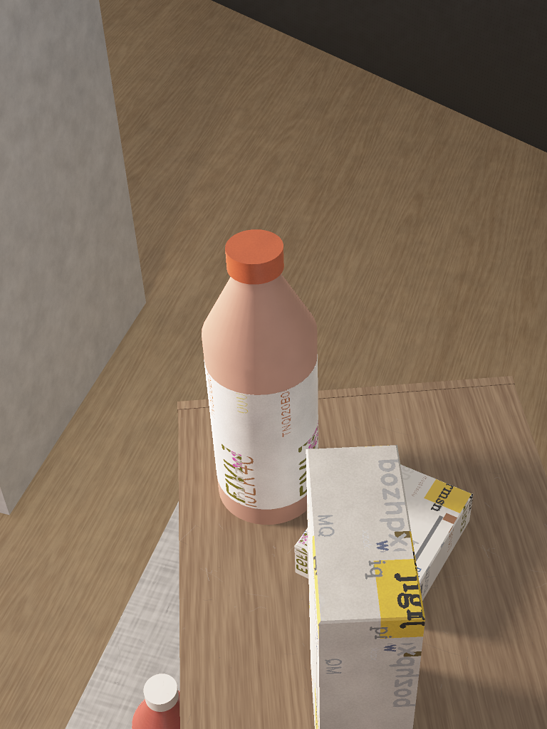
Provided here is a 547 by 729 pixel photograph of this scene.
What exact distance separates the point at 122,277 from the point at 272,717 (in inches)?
95.10

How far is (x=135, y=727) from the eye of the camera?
94.5 cm

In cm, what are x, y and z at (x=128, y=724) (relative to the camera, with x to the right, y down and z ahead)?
(-15.5, 38.5, 110.1)

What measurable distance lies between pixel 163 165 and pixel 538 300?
1418 mm

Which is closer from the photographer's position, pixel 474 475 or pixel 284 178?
pixel 474 475

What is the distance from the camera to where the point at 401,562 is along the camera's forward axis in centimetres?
39.9

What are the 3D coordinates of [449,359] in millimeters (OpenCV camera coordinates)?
(486, -13, 2851)

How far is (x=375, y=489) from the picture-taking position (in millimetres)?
426

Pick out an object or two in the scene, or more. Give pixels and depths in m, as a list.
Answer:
- box (362, 590): 0.390 m

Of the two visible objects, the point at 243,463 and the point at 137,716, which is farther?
the point at 137,716

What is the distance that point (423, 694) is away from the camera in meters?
0.547

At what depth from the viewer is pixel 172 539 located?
1.279 meters

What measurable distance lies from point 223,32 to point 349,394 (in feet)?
13.031

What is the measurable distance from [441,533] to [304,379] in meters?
0.122

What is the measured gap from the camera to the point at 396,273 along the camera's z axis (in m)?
3.144

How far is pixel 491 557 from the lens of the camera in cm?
61.0

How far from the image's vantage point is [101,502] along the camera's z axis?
2.523 meters

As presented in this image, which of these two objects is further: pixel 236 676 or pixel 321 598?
pixel 236 676
